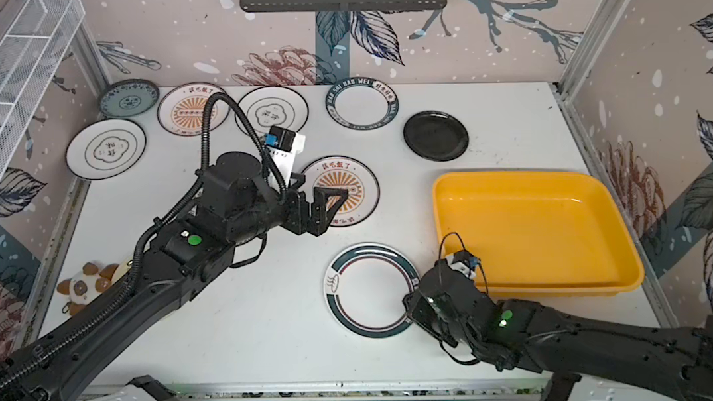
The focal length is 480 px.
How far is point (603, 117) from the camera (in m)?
1.119
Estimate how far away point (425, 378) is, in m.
0.800
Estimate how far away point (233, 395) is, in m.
0.809
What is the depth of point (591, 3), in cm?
107.6
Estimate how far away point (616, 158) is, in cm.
107.0
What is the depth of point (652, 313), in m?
0.876
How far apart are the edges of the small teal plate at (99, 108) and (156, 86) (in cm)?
14.6
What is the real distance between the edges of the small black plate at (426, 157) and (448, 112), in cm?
12.8
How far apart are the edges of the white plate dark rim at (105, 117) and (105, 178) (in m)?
0.162
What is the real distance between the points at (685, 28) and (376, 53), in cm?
60.9
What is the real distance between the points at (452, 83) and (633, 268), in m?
0.576
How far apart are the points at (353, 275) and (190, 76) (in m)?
0.663
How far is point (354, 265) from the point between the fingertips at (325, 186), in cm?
23.9
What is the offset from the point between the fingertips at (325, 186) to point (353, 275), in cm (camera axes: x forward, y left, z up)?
14.4, -5.6, -18.4
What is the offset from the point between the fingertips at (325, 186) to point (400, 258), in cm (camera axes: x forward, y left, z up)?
14.9, -14.6, -15.4
